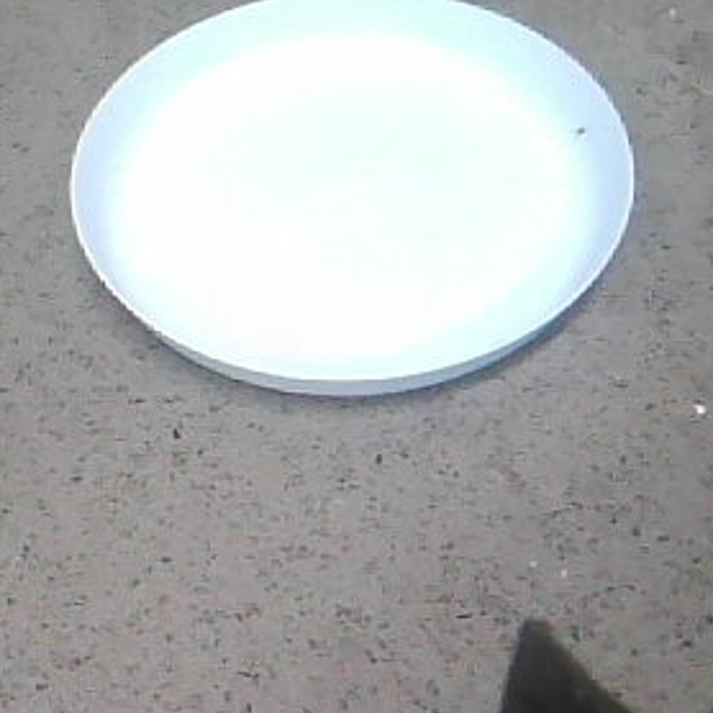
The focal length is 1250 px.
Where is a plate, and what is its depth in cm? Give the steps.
Position in the image: (347, 193)
Edge pixels: (73, 192), (632, 192)
Apparent size = 632 - 73 = 559 px
True size ≈ 18.2 cm
Depth = focal length · true size / apparent size = 1250 · 18.2 / 559 = 40.7 cm
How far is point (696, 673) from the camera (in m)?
0.327
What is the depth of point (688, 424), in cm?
37.0
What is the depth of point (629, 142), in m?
0.439
